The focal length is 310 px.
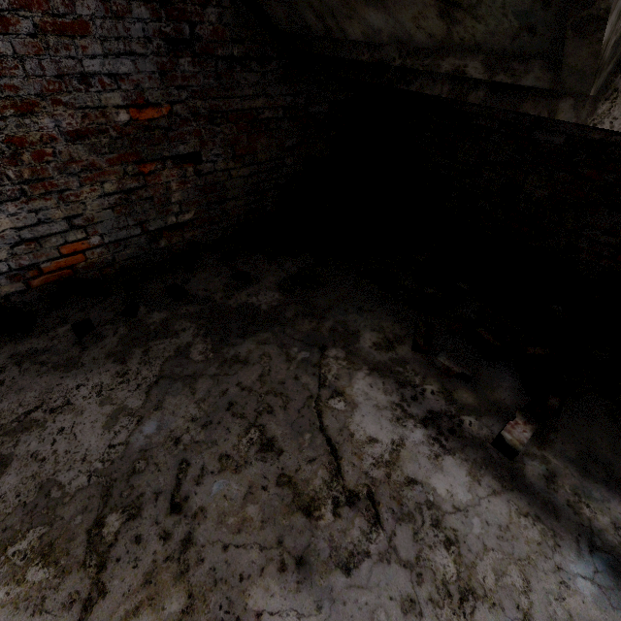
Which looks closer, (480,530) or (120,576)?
(120,576)

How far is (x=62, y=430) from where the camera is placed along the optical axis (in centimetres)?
177

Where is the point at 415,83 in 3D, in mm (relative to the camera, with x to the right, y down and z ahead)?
(715, -1538, 2107)

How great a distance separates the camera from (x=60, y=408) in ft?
6.12

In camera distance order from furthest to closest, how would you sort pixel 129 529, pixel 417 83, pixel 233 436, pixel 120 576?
pixel 417 83 > pixel 233 436 > pixel 129 529 > pixel 120 576

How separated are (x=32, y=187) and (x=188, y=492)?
7.37 feet

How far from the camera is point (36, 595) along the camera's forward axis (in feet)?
4.17

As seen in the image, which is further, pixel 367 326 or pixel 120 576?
pixel 367 326

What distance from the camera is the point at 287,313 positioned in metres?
2.58

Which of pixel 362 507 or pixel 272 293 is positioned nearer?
pixel 362 507

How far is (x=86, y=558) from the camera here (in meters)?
1.37

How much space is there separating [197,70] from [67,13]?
804mm

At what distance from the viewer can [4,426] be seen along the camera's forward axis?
5.80ft

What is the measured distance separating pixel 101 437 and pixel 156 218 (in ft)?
6.13

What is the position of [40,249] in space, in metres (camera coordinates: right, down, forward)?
(-2.04, -0.46, 2.34)

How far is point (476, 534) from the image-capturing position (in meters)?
1.52

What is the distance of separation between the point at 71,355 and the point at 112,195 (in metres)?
1.27

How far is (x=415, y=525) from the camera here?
1.53m

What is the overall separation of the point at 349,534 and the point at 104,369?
1.81m

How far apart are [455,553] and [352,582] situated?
0.51 metres

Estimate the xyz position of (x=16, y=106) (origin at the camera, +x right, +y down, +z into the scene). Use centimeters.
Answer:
(-178, -124, 188)

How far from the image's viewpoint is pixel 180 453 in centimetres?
171

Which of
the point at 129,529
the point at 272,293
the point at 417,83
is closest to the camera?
the point at 129,529
